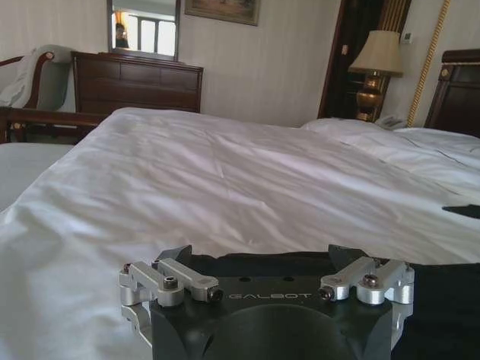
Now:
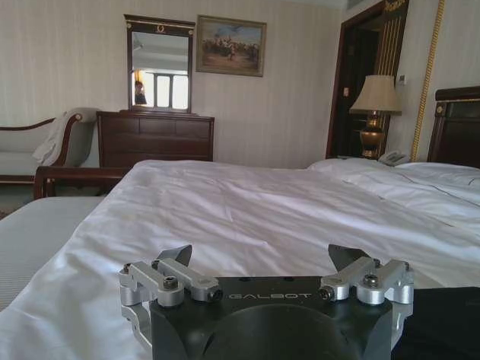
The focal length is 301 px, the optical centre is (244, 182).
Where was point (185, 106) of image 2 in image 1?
[172, 54]
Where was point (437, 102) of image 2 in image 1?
[443, 64]
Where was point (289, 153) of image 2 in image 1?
[280, 112]
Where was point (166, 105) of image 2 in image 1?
[151, 50]
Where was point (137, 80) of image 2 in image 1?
[118, 22]
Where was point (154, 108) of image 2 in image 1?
[137, 53]
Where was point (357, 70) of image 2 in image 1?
[358, 27]
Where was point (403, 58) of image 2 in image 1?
[411, 14]
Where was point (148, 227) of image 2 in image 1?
[124, 179]
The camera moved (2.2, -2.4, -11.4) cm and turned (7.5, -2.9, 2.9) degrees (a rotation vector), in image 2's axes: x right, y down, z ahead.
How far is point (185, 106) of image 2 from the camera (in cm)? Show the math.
In image 1: (172, 54)
Lens distortion: small
Corrected for the turn = (172, 54) rotated by (-7.5, 2.9, -2.9) degrees = (186, 103)
Shift in y = 103 − 106 = -3 px, too small to triangulate
Depth by eye ≈ 344.9 cm
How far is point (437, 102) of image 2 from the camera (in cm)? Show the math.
In image 1: (443, 64)
Lens distortion: small
Corrected for the turn = (443, 64) rotated by (-7.5, 2.9, -2.9) degrees = (451, 94)
Shift in x = 451 − 437 = 14 px
Pixels from centre = 451 − 244 = 207 px
Depth = (focal length × move right − pixels from centre × move ahead) ÷ shift = (301 × 2.2 − 207 × (-11.4)) ÷ 14 = (662.2 − (-2359.8)) ÷ 14 = 3022 ÷ 14 = 215.9 cm
